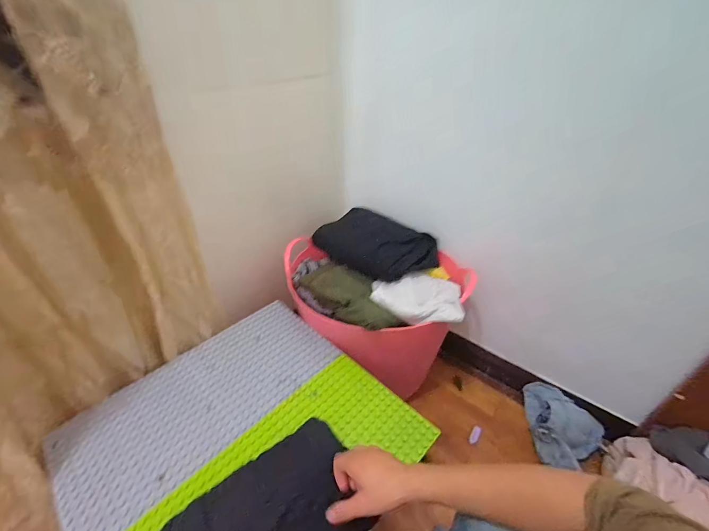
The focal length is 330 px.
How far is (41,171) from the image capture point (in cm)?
44.3

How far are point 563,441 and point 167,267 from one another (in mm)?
974

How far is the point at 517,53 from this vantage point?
0.562 metres

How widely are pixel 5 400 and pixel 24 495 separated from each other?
147mm

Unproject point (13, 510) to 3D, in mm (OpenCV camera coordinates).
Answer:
(-526, 377, 502)

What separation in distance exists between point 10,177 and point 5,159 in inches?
0.83

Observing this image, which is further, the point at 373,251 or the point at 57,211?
the point at 373,251

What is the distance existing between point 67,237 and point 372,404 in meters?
0.576

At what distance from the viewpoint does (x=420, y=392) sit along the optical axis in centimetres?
96.3

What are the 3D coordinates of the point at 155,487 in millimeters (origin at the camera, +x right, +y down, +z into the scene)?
(-315, 352, 515)

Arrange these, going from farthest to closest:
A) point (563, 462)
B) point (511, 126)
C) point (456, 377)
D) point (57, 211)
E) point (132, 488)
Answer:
1. point (456, 377)
2. point (563, 462)
3. point (511, 126)
4. point (132, 488)
5. point (57, 211)

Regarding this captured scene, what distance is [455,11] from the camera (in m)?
0.656

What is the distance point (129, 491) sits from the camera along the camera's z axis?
0.512 meters

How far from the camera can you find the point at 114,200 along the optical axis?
505 millimetres

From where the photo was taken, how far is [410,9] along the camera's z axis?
0.746 metres

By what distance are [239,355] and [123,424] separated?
226 mm

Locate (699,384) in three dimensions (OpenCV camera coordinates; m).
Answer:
(0.682, 0.236, 0.645)

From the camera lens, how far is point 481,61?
2.165ft

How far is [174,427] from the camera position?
0.589m

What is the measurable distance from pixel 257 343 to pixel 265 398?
143mm

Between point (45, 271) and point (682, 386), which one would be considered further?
point (682, 386)

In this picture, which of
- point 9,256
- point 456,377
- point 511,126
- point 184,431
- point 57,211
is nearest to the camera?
point 9,256
